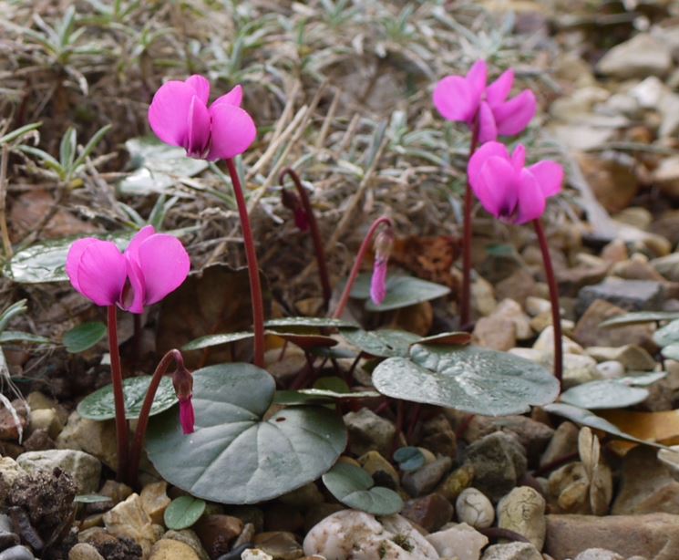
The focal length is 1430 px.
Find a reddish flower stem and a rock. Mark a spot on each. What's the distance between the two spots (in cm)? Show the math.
Reddish flower stem: at (252, 265), depth ≈ 27.2 cm
Rock: at (622, 295), depth ≈ 36.2 cm
Difference across the image ≈ 8.8 cm
Depth difference = 36.2 - 27.2 = 9.0 cm
Distance = √(difference across the image² + depth difference²) = √(8.8² + 9.0²) = 12.6 cm
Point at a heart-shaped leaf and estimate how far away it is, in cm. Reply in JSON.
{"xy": [243, 440], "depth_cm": 26.0}
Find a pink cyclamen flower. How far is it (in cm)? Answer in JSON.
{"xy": [128, 269], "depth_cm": 24.4}
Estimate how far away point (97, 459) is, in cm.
27.1
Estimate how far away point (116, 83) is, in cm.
39.1
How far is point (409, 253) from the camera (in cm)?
35.9
